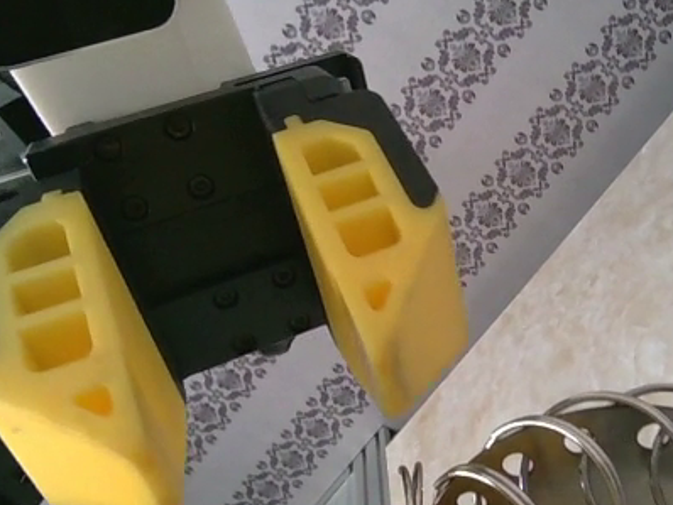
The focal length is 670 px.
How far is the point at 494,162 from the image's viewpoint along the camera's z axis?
2.451ft

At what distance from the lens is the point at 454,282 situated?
0.126 meters

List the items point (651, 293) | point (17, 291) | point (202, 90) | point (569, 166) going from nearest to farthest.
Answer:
point (17, 291)
point (202, 90)
point (651, 293)
point (569, 166)

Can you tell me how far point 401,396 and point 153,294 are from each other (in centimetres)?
8.5

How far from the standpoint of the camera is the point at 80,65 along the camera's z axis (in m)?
0.161

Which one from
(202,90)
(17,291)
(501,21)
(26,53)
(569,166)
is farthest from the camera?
(569,166)

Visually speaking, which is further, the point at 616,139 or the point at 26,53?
the point at 616,139

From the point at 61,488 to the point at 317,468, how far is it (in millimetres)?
813

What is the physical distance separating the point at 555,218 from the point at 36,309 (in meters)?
0.707

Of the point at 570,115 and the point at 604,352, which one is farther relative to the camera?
the point at 570,115

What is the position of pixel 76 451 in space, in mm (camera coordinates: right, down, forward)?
(-39, 31, 105)

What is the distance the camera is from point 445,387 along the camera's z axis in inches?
30.36

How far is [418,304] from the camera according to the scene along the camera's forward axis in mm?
115

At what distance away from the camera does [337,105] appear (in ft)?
0.490

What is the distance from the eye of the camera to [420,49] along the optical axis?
70.9 cm

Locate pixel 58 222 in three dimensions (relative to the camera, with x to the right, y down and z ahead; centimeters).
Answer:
(-5.2, -0.5, 13.3)

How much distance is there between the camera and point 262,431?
0.869m

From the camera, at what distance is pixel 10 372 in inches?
4.34

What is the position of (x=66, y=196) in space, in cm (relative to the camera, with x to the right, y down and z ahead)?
(-5.3, -1.1, 14.0)

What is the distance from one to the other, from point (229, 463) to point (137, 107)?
2.587 ft

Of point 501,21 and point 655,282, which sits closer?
point 655,282

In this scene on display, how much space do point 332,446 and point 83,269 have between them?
795 millimetres

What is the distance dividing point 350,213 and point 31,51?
7.5cm
